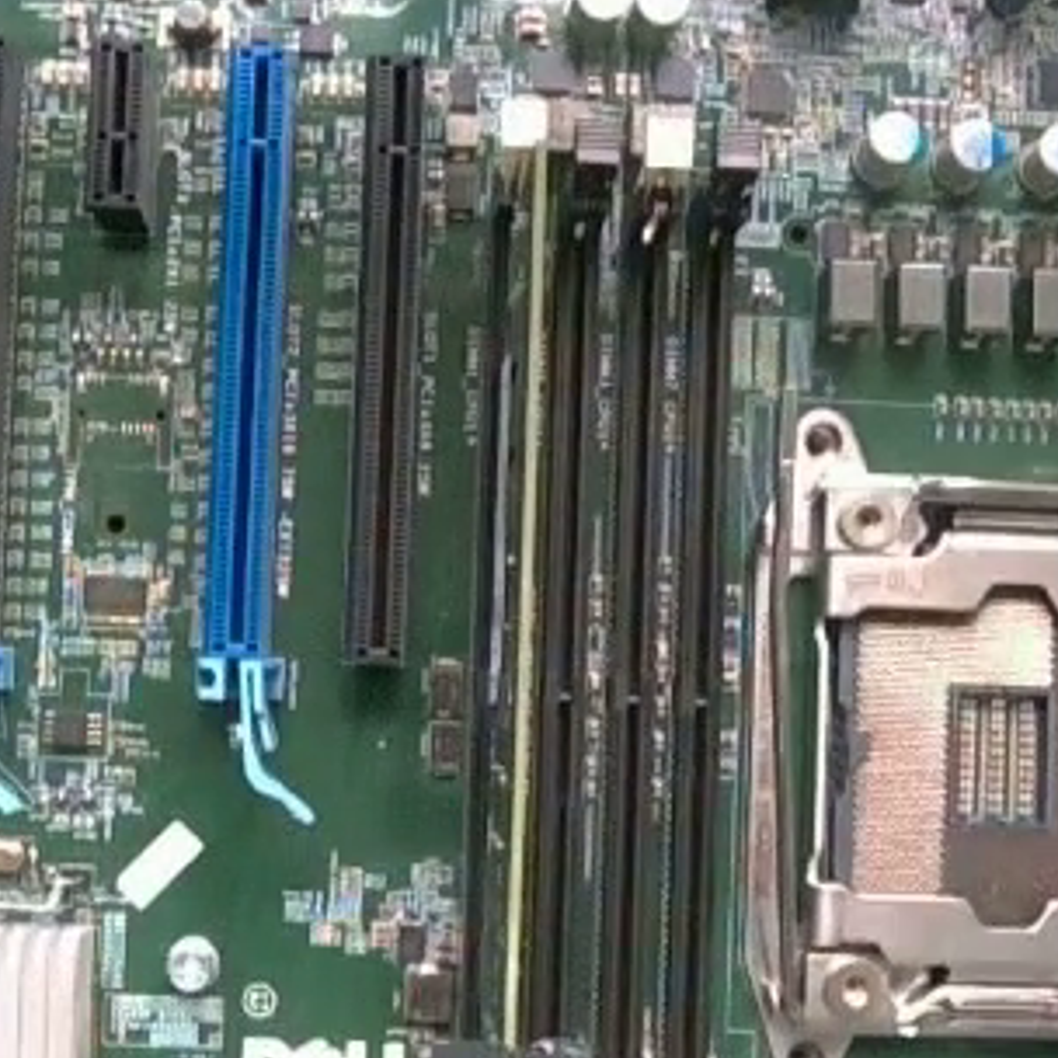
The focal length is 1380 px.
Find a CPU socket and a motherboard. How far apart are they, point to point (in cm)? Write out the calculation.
CPU socket: pixel (997, 666), depth ~ 20.7 cm
Motherboard: pixel (509, 395), depth ~ 19.4 cm
Gap across the image ~ 8.4 cm
Depth gap = 20.7 - 19.4 = 1.3 cm
Total distance = sqrt(gap across the image**2 + depth gap**2) = sqrt(8.4**2 + 1.3**2) = 8.5 cm
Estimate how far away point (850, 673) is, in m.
0.205
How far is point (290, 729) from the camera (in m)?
0.206
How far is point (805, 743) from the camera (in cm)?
20.6
